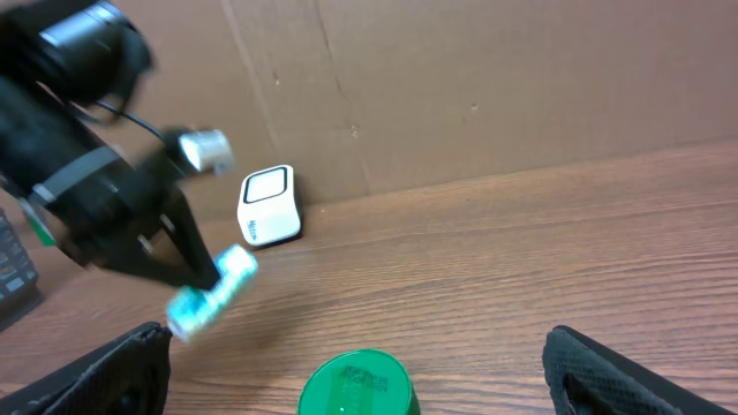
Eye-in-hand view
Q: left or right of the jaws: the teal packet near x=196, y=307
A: Left, judging by the image.
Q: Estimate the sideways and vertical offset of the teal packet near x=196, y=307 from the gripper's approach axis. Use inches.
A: Move 5.1 in left and 4.5 in down.
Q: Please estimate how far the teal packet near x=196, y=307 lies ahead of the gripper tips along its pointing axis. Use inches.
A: The teal packet near x=196, y=307 is 6.0 in ahead.
